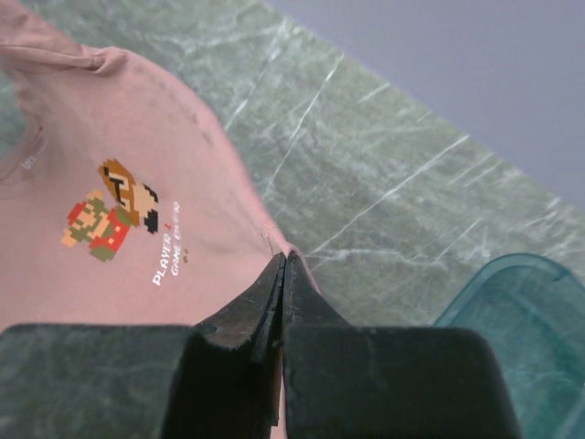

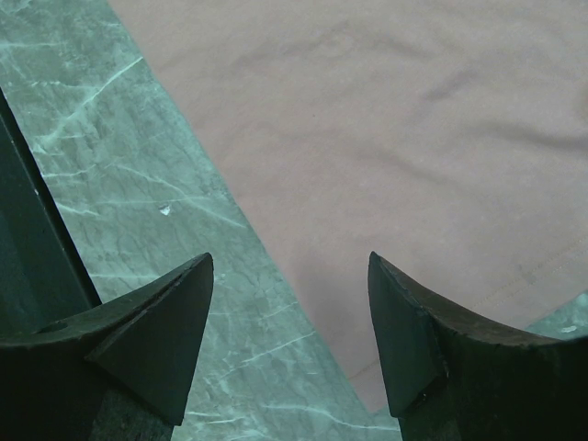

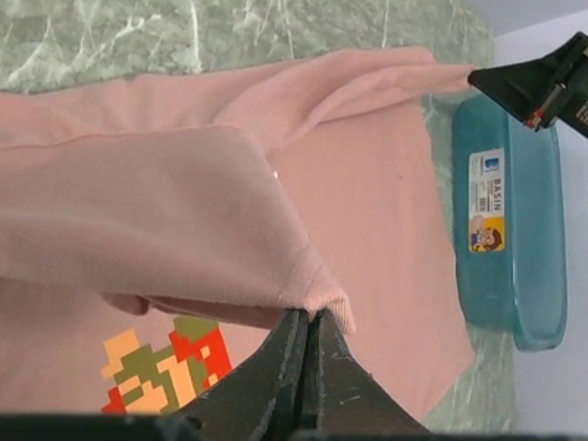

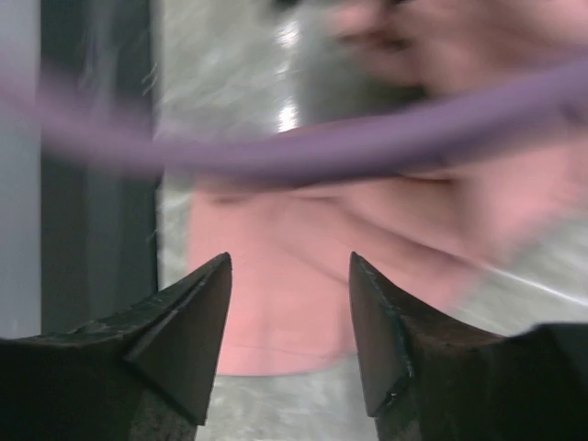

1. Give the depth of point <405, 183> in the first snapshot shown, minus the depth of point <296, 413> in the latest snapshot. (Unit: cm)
27.4
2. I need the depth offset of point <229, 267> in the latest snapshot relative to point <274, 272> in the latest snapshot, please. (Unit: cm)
-13.3
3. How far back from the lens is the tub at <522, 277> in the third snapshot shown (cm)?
68.5
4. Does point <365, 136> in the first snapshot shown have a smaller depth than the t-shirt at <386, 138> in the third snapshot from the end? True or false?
False
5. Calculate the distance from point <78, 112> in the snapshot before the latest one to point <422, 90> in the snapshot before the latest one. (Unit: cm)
40.6
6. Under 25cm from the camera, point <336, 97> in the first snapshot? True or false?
False
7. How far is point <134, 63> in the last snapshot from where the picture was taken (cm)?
31.8
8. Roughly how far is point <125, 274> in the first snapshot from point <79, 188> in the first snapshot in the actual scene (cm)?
15.2
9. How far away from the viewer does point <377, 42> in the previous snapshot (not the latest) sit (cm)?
61.6
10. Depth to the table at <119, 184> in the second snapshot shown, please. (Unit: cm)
23.9
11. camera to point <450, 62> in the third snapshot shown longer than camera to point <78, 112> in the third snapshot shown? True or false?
True
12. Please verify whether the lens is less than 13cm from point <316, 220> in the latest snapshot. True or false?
False
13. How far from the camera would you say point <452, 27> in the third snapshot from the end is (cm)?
20.3
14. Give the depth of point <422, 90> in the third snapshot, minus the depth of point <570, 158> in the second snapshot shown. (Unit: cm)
42.4
